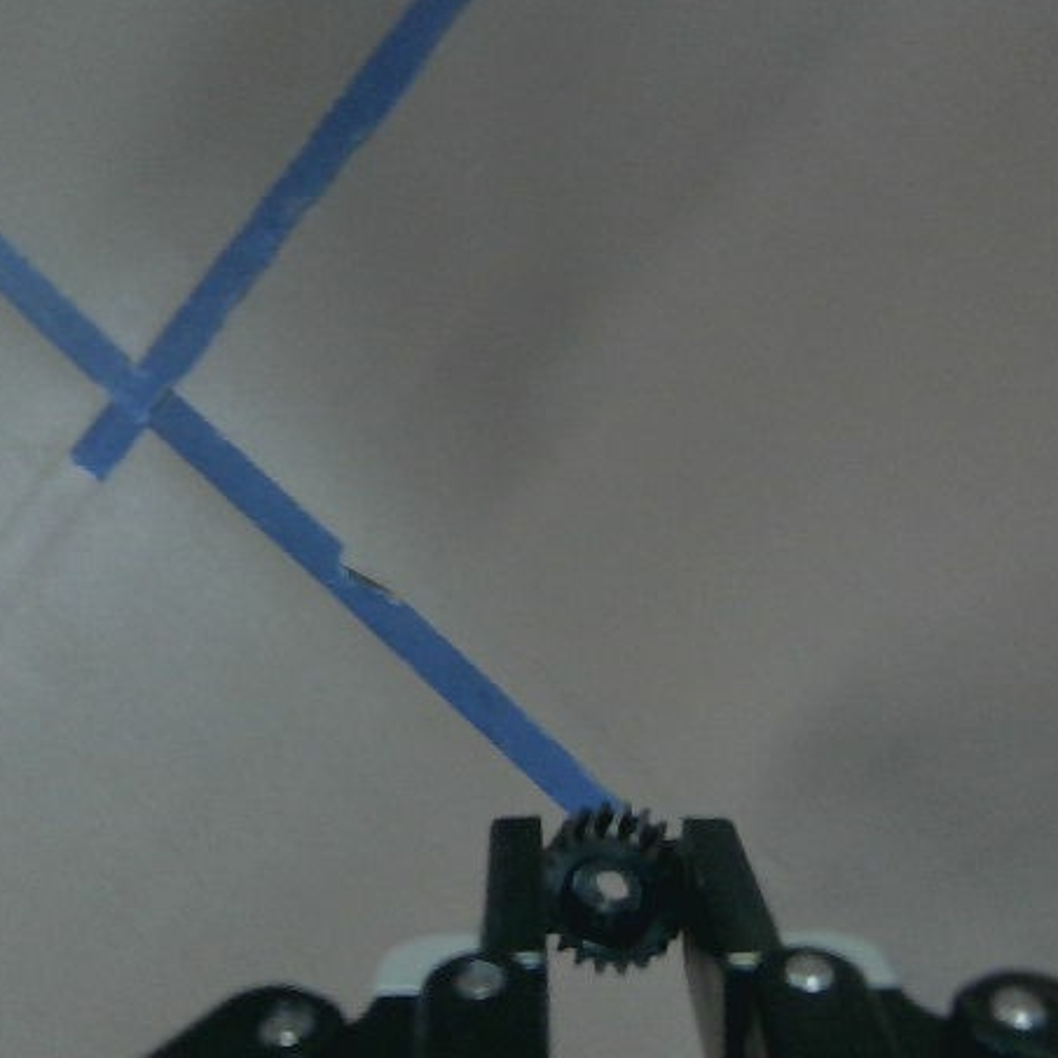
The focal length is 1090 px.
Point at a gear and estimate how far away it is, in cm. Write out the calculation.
Position in the image: (612, 869)
Edges: (546, 888), (682, 888)
Span in the image = 682 − 546 = 136 px
Actual span ≈ 1.7 cm
Distance from the camera = focal length × actual span ÷ span in the image = 1090 × 1.7 ÷ 136 = 13.6 cm
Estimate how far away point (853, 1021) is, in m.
0.104
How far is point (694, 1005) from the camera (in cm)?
10.9
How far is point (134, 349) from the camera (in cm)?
23.3
